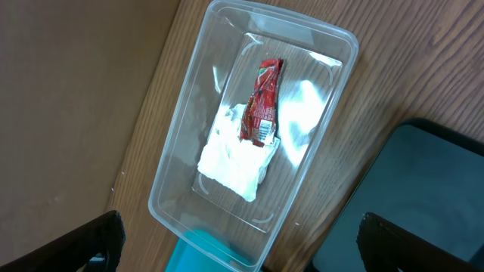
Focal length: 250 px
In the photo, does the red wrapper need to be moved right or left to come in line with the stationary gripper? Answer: Left.
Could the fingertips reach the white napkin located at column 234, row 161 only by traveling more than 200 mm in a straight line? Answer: Yes.
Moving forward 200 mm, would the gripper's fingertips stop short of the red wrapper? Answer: Yes.
